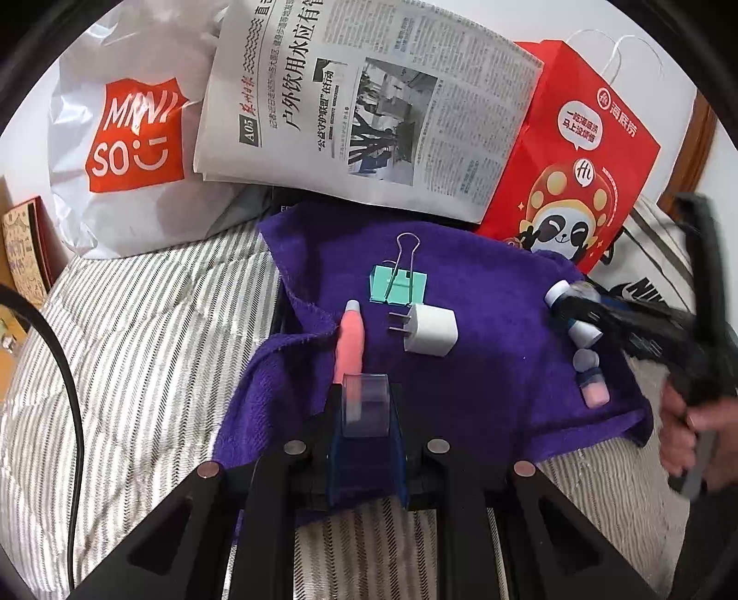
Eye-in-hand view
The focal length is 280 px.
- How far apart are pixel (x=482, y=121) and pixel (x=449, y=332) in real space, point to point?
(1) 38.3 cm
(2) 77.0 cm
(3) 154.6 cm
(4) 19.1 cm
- (4)
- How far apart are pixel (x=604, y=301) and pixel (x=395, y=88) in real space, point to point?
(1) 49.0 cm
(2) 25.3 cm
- (2)
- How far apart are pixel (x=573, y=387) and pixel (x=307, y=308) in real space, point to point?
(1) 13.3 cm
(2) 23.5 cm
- (2)
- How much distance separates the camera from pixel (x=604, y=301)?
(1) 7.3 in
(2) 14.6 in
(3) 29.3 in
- (1)
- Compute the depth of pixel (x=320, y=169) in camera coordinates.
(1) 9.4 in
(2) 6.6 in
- (2)
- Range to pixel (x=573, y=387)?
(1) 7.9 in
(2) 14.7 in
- (1)
